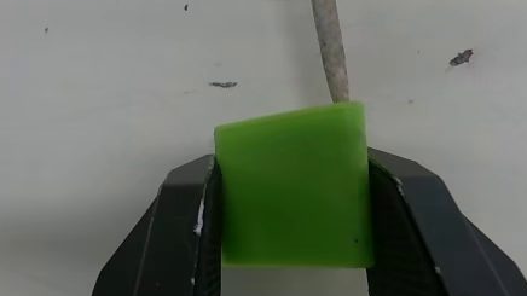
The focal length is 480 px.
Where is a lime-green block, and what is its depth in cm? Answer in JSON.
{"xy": [294, 168], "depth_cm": 8.5}
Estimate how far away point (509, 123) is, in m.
0.112
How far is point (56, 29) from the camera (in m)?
0.110
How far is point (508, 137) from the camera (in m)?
0.111
